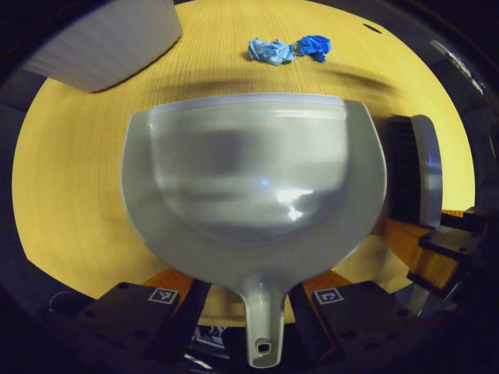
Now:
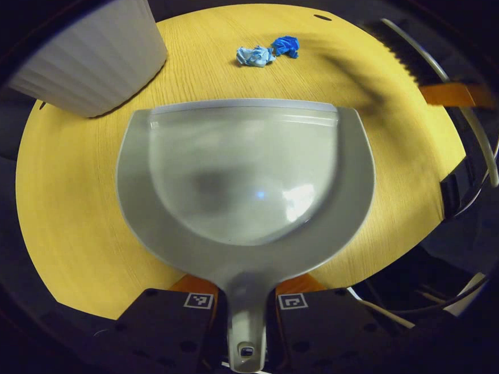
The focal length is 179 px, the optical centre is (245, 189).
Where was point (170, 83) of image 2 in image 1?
[170, 67]
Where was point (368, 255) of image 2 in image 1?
hidden
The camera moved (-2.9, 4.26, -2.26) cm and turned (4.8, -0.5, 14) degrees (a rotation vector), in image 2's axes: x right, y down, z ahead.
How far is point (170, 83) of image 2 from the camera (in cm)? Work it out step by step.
Same point in image 1: (170, 67)
Lens distortion: too large to triangulate
Depth ≈ 22.0 cm
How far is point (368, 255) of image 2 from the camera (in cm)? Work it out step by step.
Same point in image 1: hidden, so can't triangulate
Depth ≈ 19.3 cm
